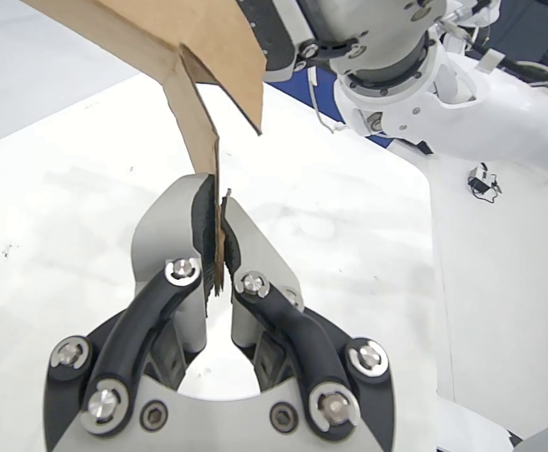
Q1. How far is point 24,47 from where the picture was taken, in cm? Leave out the unit.
A1. 143.1

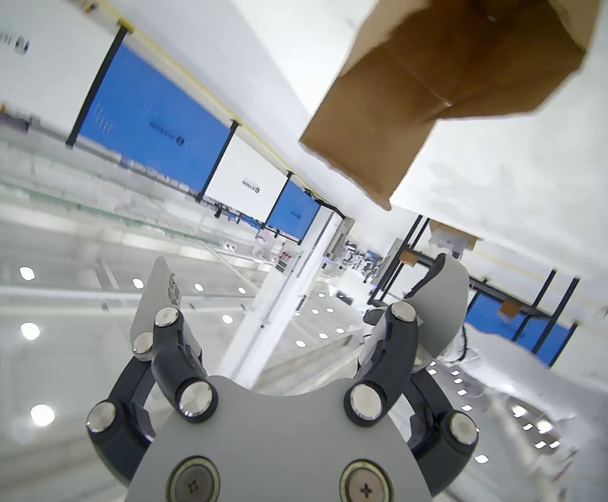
Q2. How far is point 57,77 from where the picture was taken, in cm? Leave out the unit.
A2. 168.7

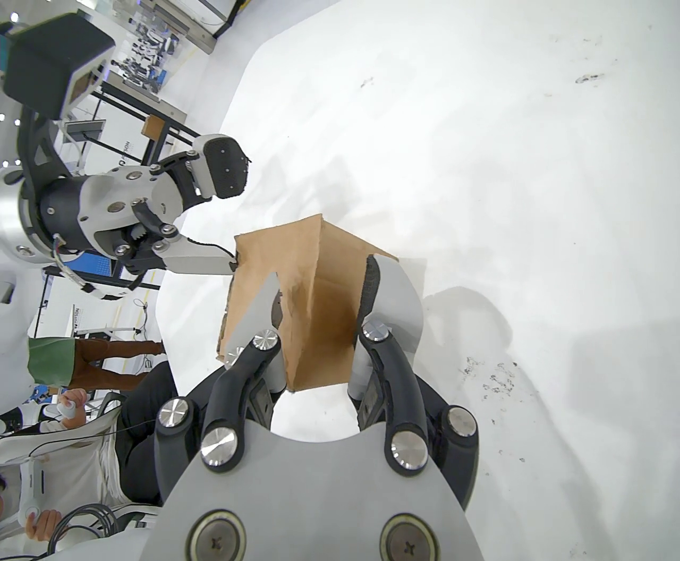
Q3. How far is the carton located at 318,287 from where the picture was taken, in cm? Leave out the unit.
A3. 10.8

